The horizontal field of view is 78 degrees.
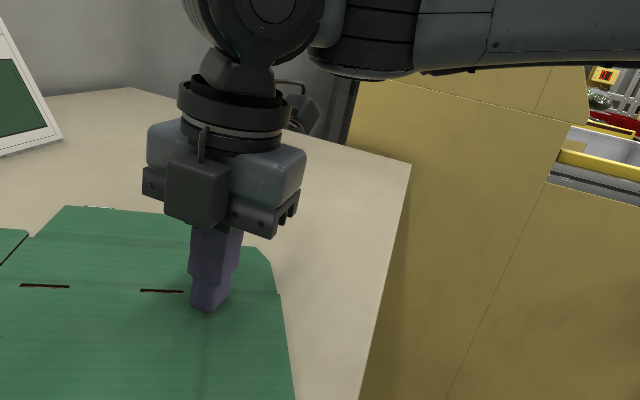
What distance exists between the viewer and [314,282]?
14.51 inches

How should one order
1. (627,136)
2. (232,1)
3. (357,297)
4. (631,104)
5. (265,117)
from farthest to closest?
(631,104) → (627,136) → (357,297) → (265,117) → (232,1)

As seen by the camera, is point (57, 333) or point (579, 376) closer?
point (57, 333)

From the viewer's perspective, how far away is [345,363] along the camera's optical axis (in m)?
0.287

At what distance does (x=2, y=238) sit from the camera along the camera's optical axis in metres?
0.331

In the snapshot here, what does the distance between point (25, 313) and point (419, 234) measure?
732mm

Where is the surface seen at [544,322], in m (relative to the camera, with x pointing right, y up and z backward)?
(0.485, -0.265, -0.861)

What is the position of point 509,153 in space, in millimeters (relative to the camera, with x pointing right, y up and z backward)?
(363, 89, -764)

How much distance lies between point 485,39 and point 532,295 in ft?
2.484

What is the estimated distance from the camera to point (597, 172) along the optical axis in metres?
0.742

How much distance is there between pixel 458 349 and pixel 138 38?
1040 millimetres

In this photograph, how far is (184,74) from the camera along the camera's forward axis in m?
1.129

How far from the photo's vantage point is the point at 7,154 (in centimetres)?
47.3

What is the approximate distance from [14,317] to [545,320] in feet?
3.046

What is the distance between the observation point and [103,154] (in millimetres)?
536

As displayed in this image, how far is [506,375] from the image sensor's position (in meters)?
0.930

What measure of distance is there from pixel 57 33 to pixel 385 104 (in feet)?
2.036

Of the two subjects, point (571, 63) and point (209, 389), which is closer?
point (209, 389)

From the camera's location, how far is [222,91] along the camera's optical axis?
22.1 cm

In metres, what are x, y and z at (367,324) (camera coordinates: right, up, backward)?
(0.039, -0.103, -0.330)

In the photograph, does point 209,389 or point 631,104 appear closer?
point 209,389

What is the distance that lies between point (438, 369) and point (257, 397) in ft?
2.803

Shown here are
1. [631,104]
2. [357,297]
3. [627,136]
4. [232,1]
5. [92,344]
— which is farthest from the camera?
[631,104]
